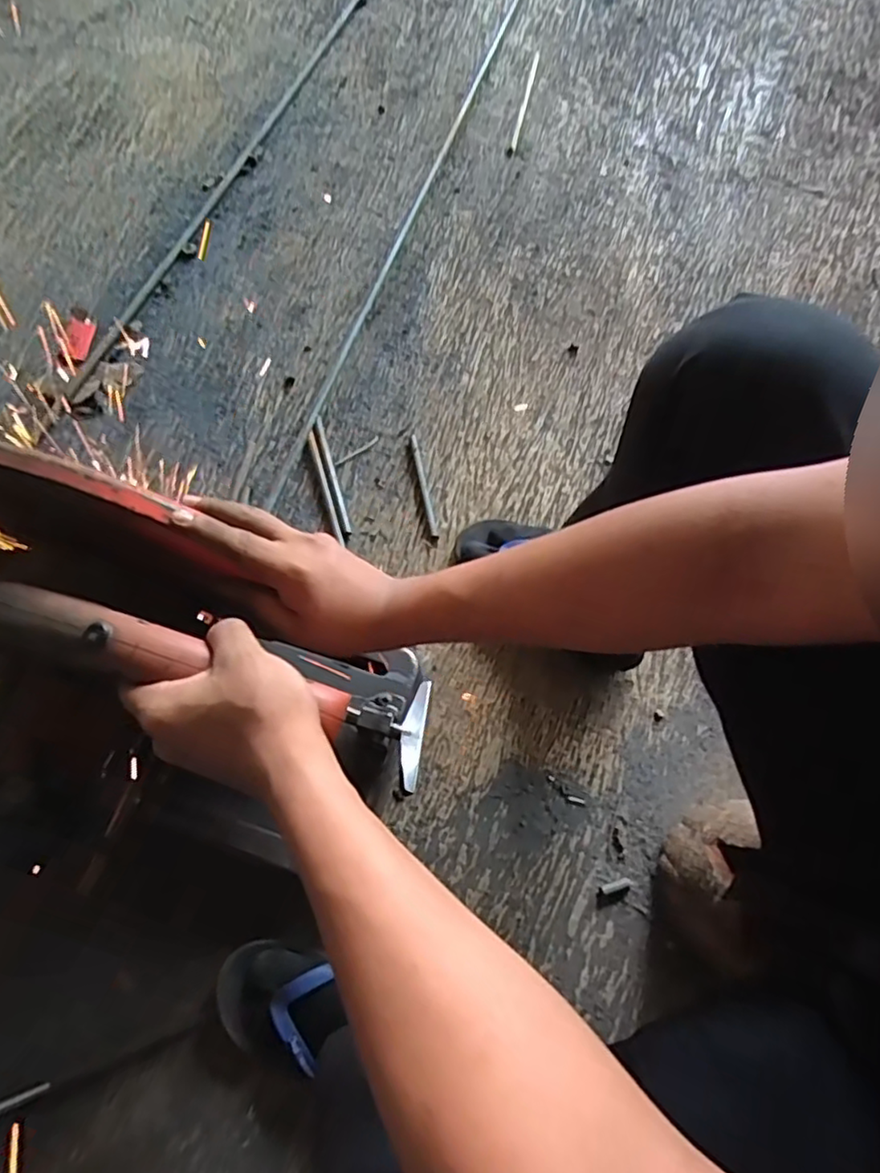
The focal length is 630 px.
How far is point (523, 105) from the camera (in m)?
1.079
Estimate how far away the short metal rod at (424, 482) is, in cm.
83.3
